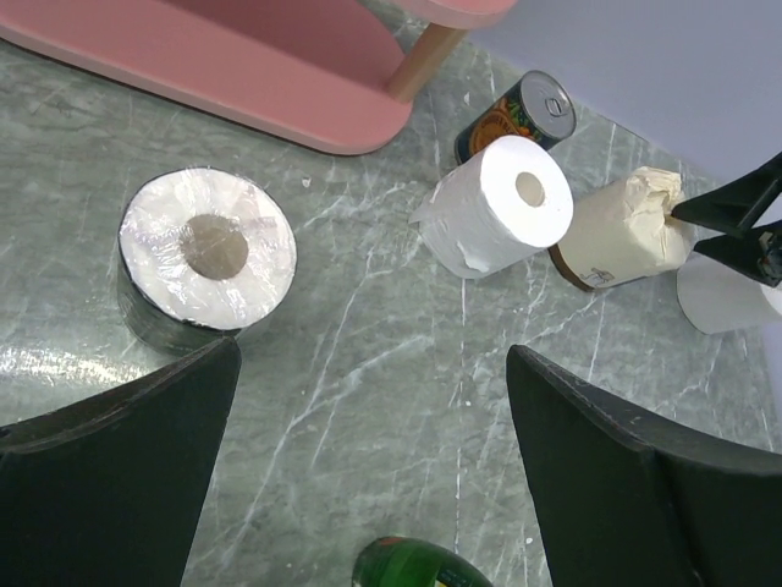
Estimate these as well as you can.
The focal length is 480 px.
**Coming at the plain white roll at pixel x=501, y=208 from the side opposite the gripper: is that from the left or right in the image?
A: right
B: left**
A

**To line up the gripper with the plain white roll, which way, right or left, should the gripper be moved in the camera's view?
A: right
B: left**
A

